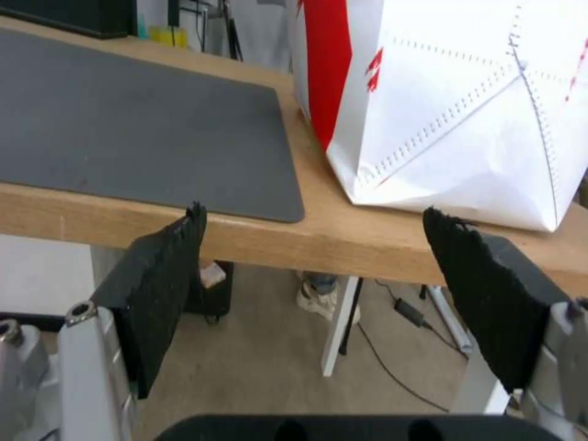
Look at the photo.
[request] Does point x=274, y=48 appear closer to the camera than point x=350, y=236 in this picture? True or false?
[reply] false
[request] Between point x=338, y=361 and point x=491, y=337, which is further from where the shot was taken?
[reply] I'd go with point x=338, y=361.
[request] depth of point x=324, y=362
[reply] 1103 millimeters.
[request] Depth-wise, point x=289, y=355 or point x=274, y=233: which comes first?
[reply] I'd say point x=274, y=233.
